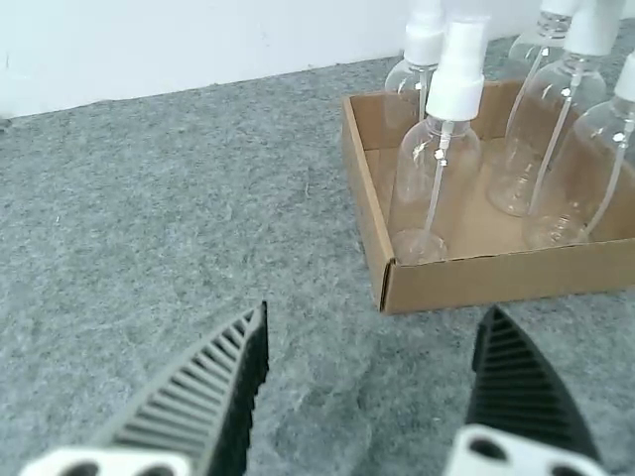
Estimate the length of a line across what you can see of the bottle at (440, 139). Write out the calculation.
Physical size ≈ 3.6 cm
Edge pixels: (405, 134), (479, 146)
Apparent size = √((479 - 405)² + (146 - 134)²) = 75 px
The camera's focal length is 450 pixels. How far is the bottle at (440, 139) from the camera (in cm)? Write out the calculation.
Distance = focal length × physical size / apparent size = 450 × 3.6 / 75 = 21.6 cm
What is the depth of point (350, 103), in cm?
31.8
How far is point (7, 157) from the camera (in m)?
0.367
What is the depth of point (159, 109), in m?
0.391
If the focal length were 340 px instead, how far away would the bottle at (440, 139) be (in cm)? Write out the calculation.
Distance = focal length × physical size / apparent size = 340 × 3.6 / 75 = 16.3 cm
